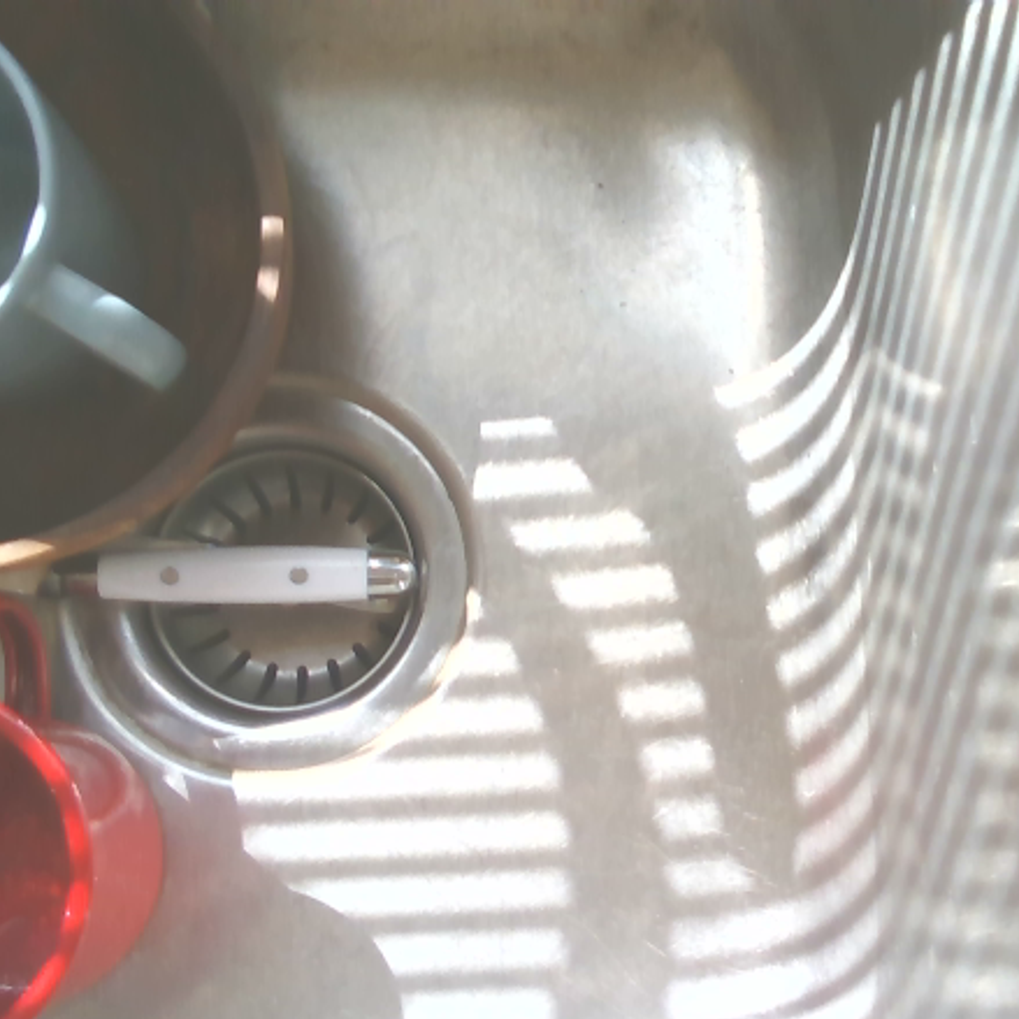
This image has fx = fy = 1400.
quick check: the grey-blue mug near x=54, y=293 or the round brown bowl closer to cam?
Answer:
The grey-blue mug, I think.
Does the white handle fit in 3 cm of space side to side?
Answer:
Yes.
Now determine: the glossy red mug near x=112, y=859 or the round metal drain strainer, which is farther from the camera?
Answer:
the round metal drain strainer
